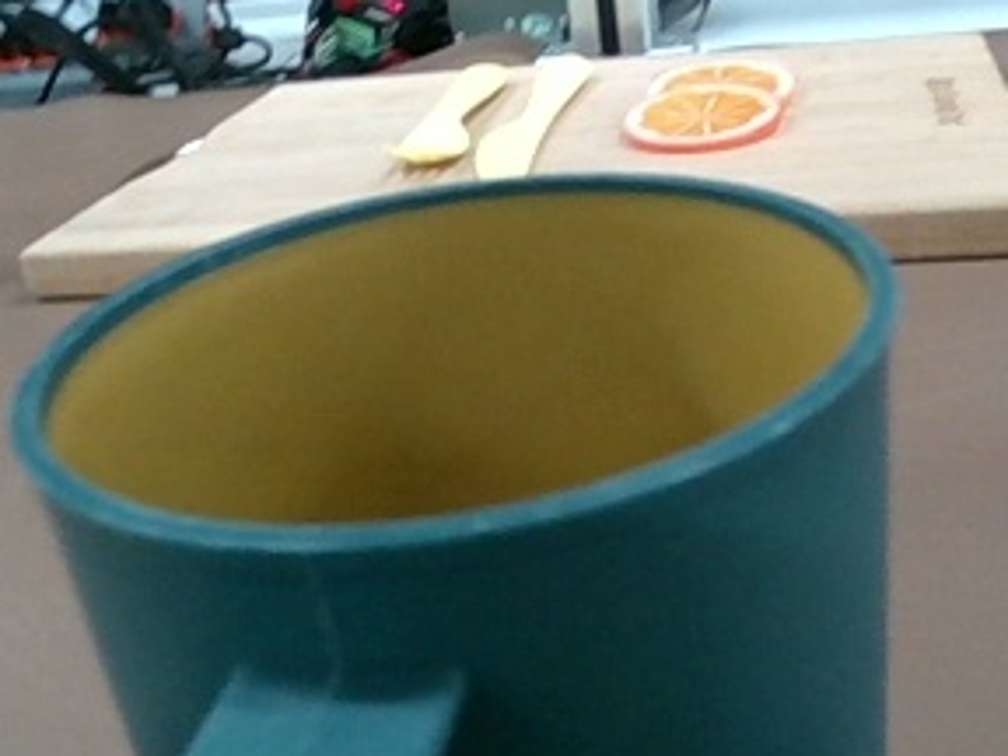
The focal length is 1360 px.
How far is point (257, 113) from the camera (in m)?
0.599
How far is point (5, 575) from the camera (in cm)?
28.7
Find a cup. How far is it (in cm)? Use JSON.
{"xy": [533, 624], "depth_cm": 9.8}
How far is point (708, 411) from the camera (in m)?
0.156
